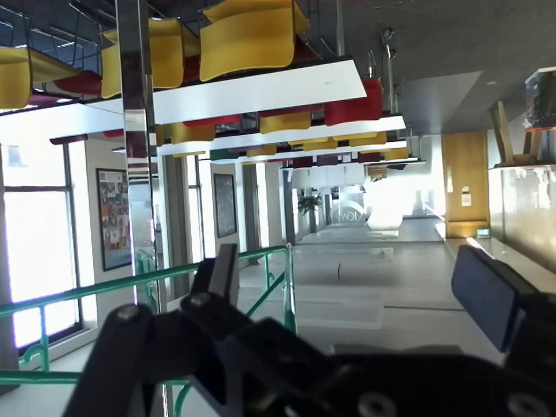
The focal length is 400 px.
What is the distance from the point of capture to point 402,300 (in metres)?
5.028

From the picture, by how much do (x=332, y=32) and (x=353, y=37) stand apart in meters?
0.302

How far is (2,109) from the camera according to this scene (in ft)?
6.958

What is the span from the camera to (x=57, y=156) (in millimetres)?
4330

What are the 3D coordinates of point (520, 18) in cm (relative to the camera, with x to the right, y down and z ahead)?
(193.0, -151.4, 321.6)

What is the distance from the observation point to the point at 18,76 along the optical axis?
212.2 centimetres

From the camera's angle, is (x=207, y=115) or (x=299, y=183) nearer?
(x=207, y=115)

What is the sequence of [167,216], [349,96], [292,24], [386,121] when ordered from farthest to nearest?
[167,216] > [386,121] > [349,96] > [292,24]

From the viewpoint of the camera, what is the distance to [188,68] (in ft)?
6.858

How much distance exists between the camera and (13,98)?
2.103m

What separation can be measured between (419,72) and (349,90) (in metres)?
2.695

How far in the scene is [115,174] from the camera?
489.3 centimetres

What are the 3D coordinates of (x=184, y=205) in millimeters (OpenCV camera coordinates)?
(-1428, -48, 6001)

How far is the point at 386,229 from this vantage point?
727.5cm

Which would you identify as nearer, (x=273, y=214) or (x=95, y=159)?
(x=95, y=159)

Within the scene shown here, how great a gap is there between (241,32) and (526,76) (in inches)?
179.20

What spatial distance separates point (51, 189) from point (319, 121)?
297.5 cm
